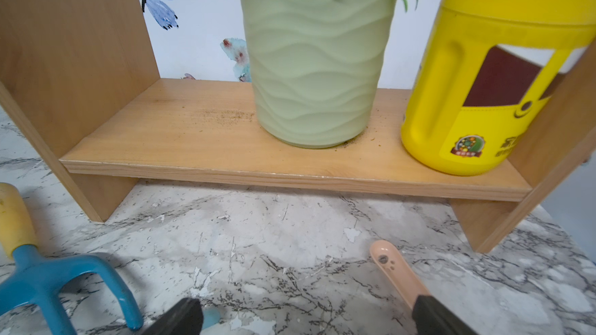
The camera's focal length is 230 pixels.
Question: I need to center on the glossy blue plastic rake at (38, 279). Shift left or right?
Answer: Left.

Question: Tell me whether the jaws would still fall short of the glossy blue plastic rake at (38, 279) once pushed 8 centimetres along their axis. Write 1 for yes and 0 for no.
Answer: 0

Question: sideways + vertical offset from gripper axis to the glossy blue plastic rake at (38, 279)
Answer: Left by 17.8 centimetres / down by 3.2 centimetres.

